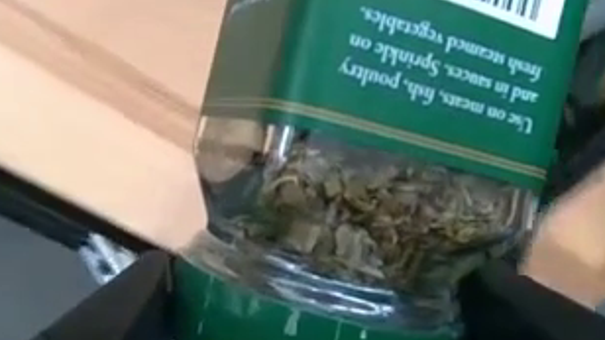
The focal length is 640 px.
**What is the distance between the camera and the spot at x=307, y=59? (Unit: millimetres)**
74 millimetres

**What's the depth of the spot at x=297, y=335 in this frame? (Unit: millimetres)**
77 millimetres

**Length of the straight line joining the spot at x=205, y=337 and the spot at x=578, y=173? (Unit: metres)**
0.280 metres

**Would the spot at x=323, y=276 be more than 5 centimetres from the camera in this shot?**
yes

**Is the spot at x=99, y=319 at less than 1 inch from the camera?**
no

